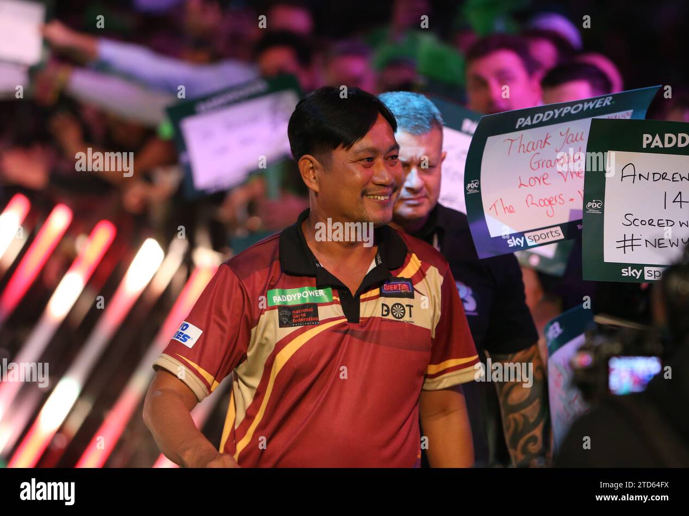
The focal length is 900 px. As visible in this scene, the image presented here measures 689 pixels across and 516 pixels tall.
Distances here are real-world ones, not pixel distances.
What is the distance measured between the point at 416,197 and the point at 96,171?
155 inches

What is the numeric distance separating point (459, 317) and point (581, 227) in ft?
2.39

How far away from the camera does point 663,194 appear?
3200mm

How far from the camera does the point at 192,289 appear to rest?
6.28 metres

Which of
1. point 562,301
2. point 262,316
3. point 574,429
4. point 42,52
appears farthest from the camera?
point 42,52

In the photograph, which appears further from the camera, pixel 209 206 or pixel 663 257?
pixel 209 206

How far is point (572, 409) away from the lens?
3.41 meters

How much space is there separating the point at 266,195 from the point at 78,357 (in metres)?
2.04

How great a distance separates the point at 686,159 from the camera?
10.5ft

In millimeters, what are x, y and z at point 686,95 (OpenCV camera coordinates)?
(1563, -742, 4125)

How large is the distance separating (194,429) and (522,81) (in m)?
3.22

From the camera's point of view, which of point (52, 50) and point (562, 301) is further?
point (52, 50)

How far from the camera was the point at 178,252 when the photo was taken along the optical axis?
6.96m

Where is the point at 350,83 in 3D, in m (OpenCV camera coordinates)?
(0.04, -1.17, 6.04)

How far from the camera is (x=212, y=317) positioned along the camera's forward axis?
269 cm

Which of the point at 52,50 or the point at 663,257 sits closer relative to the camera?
the point at 663,257

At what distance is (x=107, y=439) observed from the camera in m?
5.99

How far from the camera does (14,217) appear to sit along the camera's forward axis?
648 cm

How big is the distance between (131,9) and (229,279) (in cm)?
515

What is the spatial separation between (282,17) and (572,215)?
11.7ft

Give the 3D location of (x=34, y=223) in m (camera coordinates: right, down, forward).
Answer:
(-2.27, -0.26, 6.63)

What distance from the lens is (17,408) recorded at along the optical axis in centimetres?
644

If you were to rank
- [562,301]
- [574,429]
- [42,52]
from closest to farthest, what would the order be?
[574,429], [562,301], [42,52]
